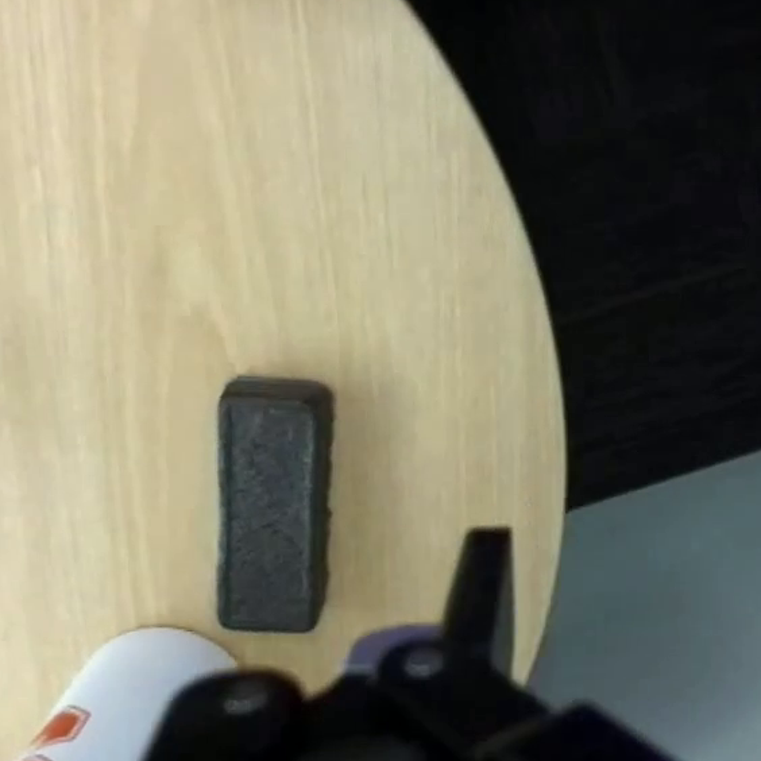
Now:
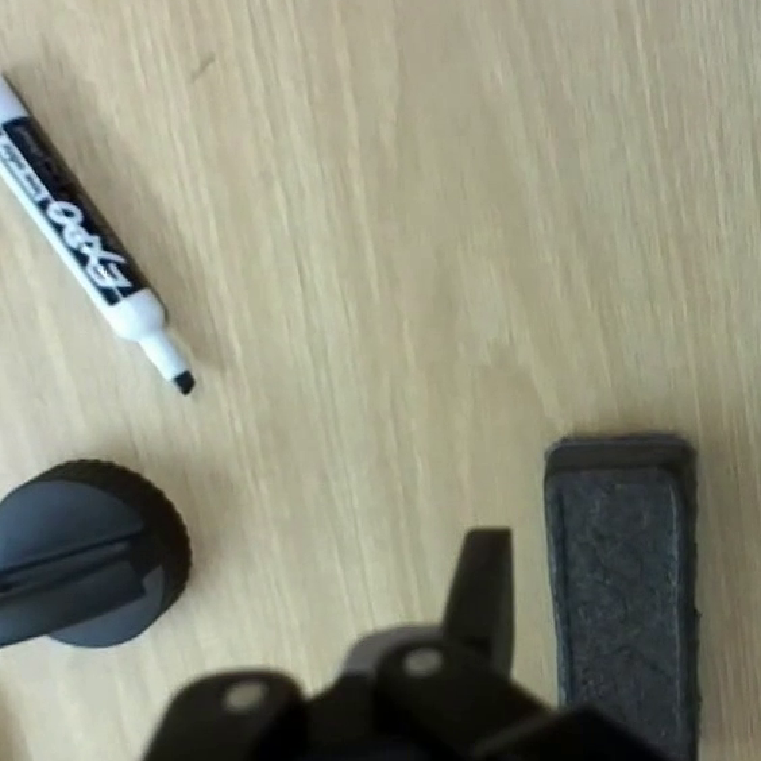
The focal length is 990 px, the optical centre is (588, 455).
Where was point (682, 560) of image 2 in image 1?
[312, 466]
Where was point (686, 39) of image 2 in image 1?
[344, 119]
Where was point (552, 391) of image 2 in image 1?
[234, 341]
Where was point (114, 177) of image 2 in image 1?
out of view
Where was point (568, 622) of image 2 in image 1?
[228, 504]
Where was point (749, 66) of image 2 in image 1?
[385, 144]
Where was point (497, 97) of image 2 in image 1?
[210, 133]
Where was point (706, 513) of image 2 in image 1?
[339, 440]
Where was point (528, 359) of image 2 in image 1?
[218, 317]
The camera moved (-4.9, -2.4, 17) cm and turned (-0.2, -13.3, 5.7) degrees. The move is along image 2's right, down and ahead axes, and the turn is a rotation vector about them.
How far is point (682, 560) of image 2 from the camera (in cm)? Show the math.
Same point in image 1: (312, 466)
Lens distortion: small
Without the rotation = (312, 466) rotated by (0.2, 13.3, -5.7) degrees = (550, 477)
Shift in x = 550 − 682 = -132 px
Pixels from centre = 550 − 588 = -38 px
Depth = (focal length × move right − pixels from centre × move ahead) ÷ shift = (990 × (-4.9) − (-38) × 17) ÷ (-132) = (-4851 − (-646)) ÷ (-132) = -4205 ÷ (-132) = 31.9 cm
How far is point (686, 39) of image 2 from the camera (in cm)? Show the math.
Same point in image 1: (344, 119)
Lens distortion: small
Without the rotation = (344, 119) rotated by (0.2, 13.3, -5.7) degrees = (547, 140)
Shift in x = 547 − 686 = -139 px
Pixels from centre = 547 − 588 = -41 px
Depth = (focal length × move right − pixels from centre × move ahead) ÷ shift = (990 × (-4.9) − (-41) × 17) ÷ (-139) = (-4851 − (-697)) ÷ (-139) = -4154 ÷ (-139) = 29.9 cm
